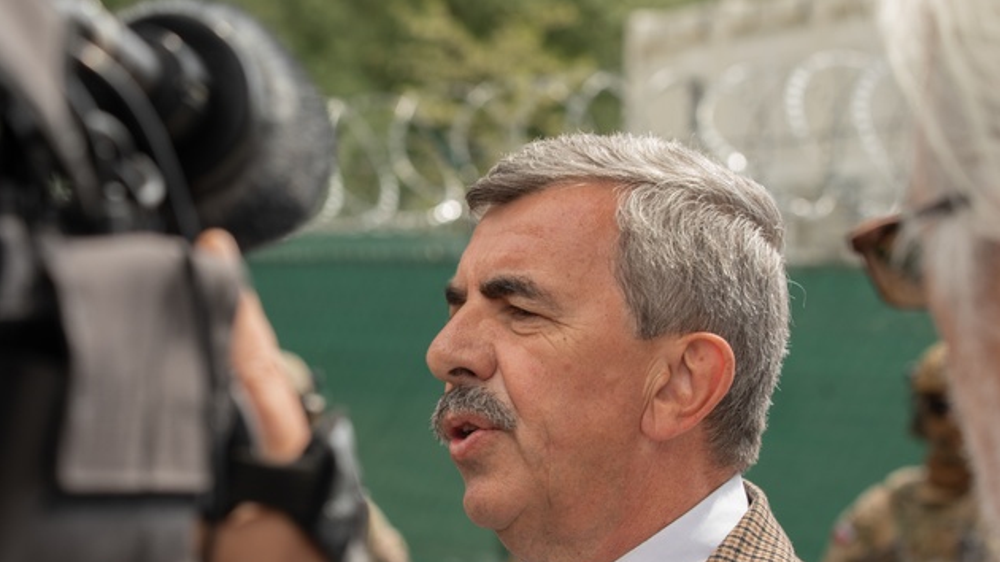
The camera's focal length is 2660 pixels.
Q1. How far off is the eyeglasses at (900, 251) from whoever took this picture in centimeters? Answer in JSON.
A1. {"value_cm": 115.6}

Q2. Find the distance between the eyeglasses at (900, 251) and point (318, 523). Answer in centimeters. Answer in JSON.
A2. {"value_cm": 28.2}

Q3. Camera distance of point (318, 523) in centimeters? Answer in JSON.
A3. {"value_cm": 111.0}

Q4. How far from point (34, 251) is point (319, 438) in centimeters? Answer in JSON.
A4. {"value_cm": 15.7}

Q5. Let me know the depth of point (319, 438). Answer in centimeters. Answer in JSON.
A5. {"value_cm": 112.2}

